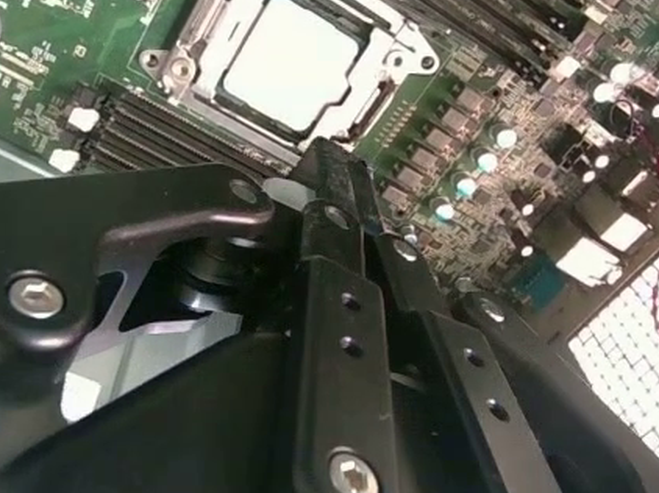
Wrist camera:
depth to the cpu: 24.0 cm
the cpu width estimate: 4.4 cm
